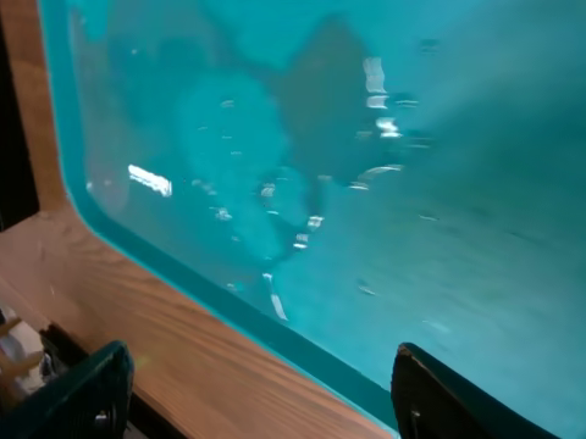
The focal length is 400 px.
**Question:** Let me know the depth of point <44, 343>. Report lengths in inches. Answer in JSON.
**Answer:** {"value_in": 21.0}

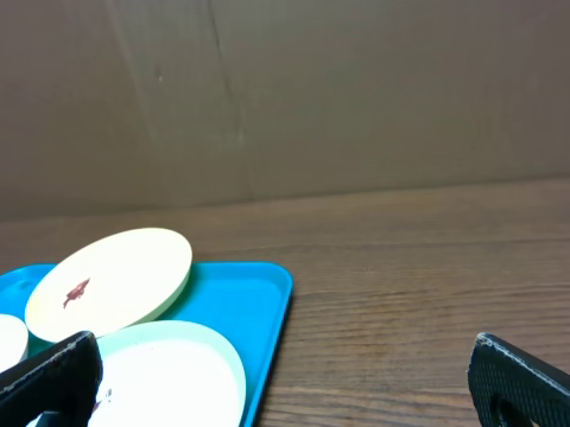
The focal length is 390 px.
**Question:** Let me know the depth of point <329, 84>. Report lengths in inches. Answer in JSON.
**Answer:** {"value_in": 21.4}

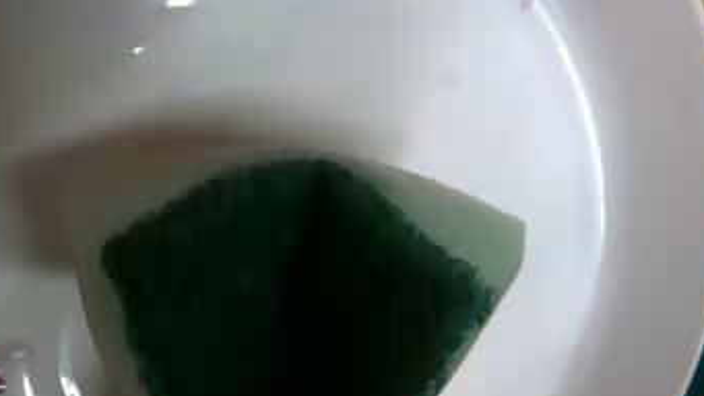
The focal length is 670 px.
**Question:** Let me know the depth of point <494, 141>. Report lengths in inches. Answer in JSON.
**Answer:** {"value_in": 4.9}

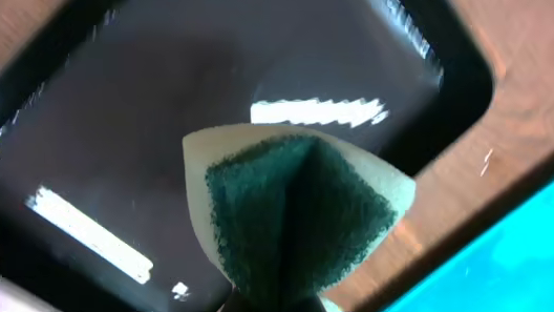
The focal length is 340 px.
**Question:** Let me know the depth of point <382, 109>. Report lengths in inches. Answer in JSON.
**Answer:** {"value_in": 8.9}

